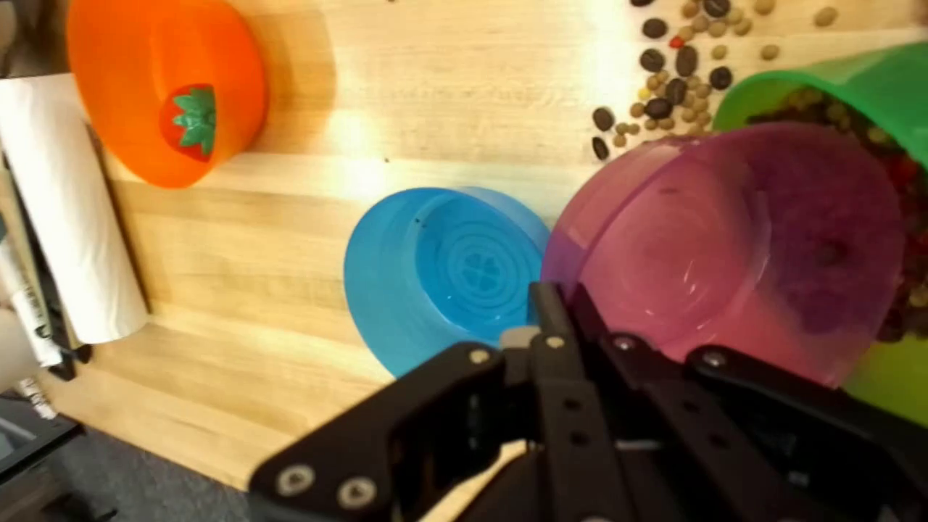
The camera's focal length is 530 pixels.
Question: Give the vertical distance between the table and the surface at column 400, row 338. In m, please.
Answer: ~0.026 m

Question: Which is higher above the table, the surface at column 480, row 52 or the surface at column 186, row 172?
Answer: the surface at column 186, row 172

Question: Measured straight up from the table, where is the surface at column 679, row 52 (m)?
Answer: ~0.000 m

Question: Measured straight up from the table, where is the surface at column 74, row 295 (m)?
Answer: ~0.048 m

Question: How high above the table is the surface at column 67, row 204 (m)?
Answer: ~0.037 m

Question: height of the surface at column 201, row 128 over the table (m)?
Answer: ~0.040 m

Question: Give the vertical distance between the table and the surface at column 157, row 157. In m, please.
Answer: ~0.034 m

